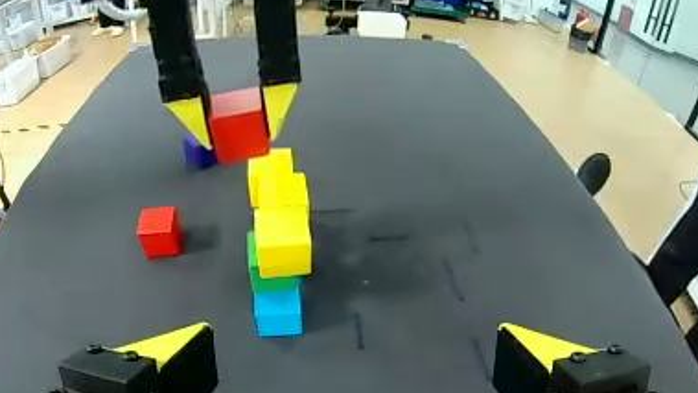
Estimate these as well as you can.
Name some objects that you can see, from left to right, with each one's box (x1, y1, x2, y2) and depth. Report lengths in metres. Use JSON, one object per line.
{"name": "white storage bin", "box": [37, 35, 72, 79], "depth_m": 2.237}
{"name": "purple cube", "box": [182, 135, 217, 170], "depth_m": 0.372}
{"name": "green cube", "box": [247, 231, 300, 293], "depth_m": 0.238}
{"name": "yellow cube", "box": [249, 148, 295, 208], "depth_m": 0.261}
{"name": "yellow cube", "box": [254, 208, 311, 279], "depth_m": 0.210}
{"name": "blue cube", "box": [254, 288, 304, 338], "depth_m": 0.239}
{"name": "yellow cube", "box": [256, 173, 309, 214], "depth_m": 0.236}

